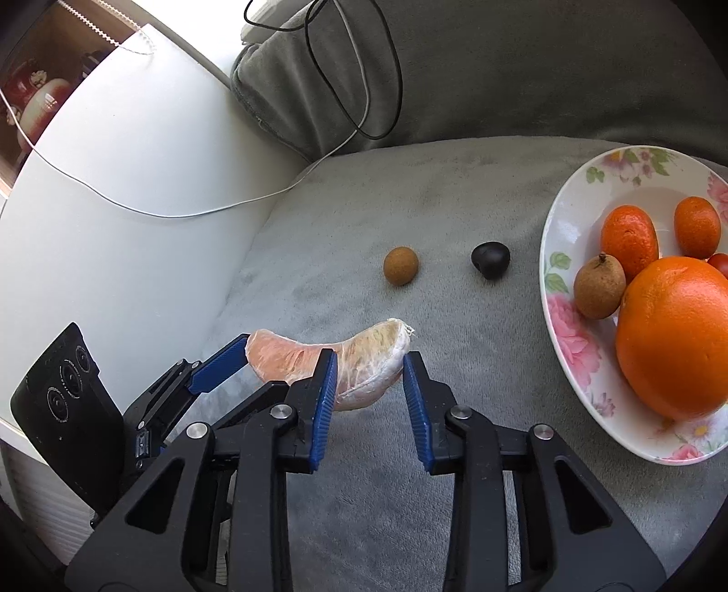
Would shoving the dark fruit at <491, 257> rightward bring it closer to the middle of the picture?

No

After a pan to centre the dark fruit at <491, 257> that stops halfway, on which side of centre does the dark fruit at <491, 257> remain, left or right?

Right

